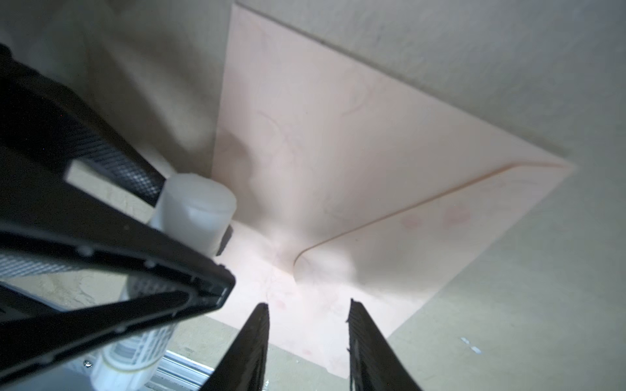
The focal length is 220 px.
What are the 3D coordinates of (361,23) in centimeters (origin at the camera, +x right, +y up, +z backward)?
(1.4, 4.3, -6.0)

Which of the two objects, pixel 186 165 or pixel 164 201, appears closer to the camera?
pixel 164 201

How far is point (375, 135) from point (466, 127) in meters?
0.027

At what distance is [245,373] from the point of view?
6.3cm

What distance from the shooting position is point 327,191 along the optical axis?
3.33 inches

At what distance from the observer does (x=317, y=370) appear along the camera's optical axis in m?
0.155

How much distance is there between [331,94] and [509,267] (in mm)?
94

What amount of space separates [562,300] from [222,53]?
6.17 inches

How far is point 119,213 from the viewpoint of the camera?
0.190 feet

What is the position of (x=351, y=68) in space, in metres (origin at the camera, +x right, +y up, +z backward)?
(0.012, 0.034, -0.065)

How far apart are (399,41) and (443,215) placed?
56 mm

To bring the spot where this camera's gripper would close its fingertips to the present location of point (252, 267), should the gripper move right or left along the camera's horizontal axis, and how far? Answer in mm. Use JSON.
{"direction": "left", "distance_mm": 28}

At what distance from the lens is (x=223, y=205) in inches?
2.93

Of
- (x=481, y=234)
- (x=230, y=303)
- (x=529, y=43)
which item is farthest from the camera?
(x=230, y=303)

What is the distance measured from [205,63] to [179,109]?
0.020 meters

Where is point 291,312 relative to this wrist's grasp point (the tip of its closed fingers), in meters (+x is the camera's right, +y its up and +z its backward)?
(-0.009, -0.014, -0.033)

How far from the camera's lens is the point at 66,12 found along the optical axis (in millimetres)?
74

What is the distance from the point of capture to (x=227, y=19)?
65mm

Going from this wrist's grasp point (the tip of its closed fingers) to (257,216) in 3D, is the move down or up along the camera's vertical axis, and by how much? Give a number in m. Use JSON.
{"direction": "up", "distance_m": 0.040}

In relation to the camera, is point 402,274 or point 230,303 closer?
point 402,274

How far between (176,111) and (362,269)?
0.321 ft

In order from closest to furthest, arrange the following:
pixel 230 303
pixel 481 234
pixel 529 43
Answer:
pixel 529 43, pixel 481 234, pixel 230 303

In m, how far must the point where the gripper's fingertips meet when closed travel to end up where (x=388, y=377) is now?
0.042

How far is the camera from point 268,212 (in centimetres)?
9.5

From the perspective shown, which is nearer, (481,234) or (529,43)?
(529,43)

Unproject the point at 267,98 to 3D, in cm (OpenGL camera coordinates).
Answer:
(-1.4, 2.9, -7.3)

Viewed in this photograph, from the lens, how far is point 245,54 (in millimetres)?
69
